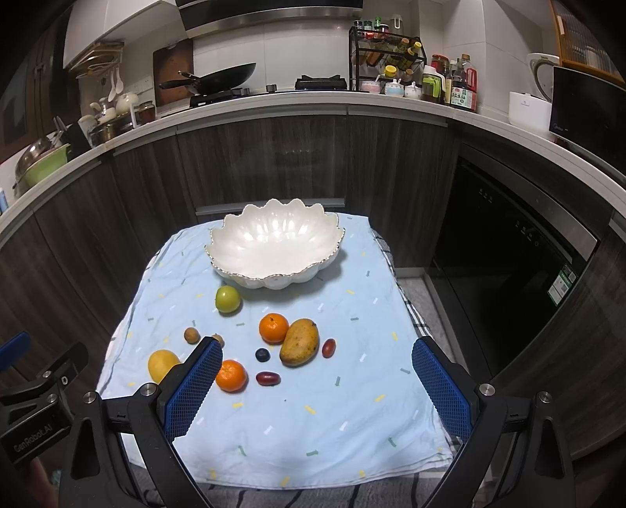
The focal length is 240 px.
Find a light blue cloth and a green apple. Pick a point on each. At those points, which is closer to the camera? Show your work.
Light blue cloth: at (313, 422), depth ≈ 26.2 cm
Green apple: at (227, 298), depth ≈ 38.5 cm
Compare the depths: 26.2 < 38.5
Closer to the camera: light blue cloth
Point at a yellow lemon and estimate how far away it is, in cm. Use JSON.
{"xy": [162, 365], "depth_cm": 26.7}
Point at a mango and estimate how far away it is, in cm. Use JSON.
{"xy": [299, 341], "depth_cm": 32.7}
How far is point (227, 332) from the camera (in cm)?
37.4
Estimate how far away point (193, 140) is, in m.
0.67
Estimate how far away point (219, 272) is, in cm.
40.7
